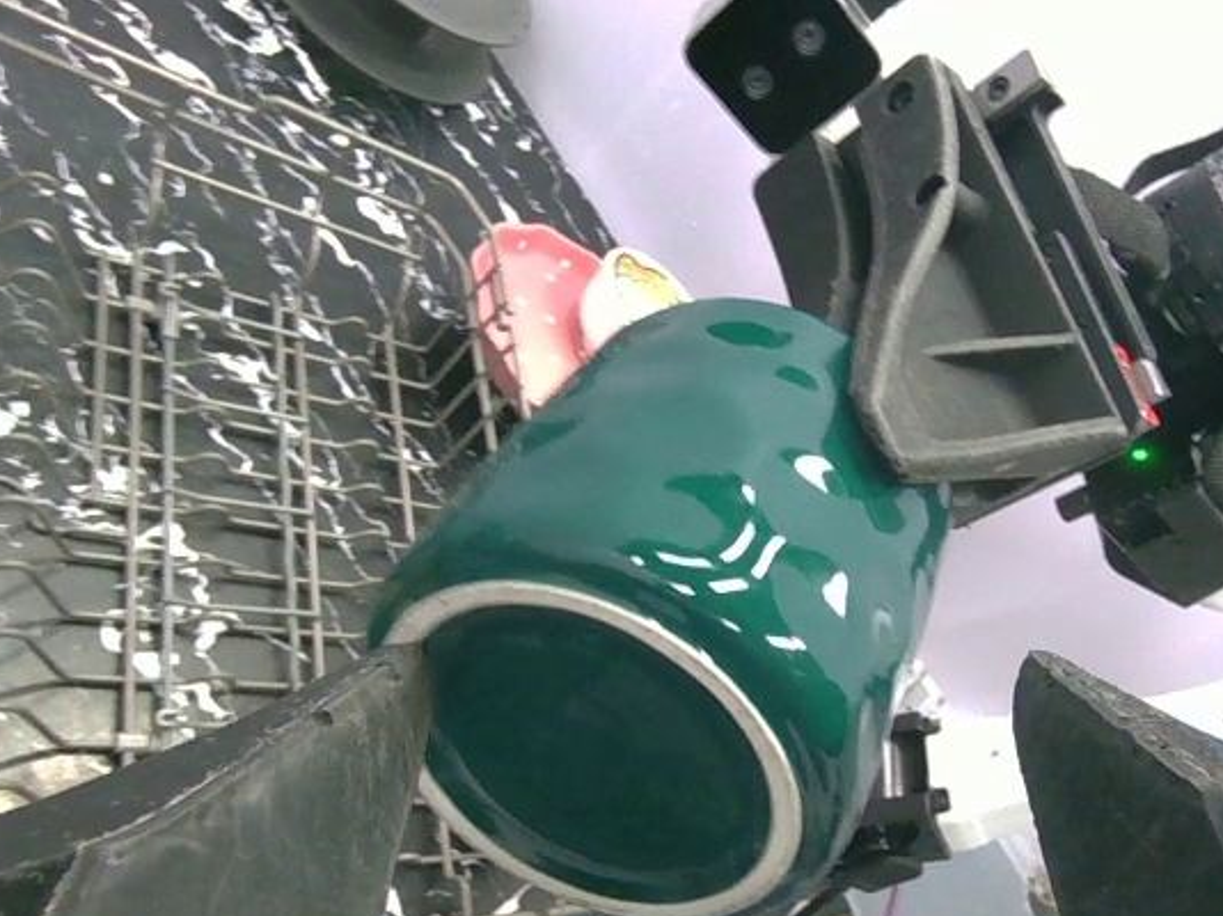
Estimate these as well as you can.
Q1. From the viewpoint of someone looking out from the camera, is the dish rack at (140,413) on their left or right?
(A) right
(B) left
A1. B

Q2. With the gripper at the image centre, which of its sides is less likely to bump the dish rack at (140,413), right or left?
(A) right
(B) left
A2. A

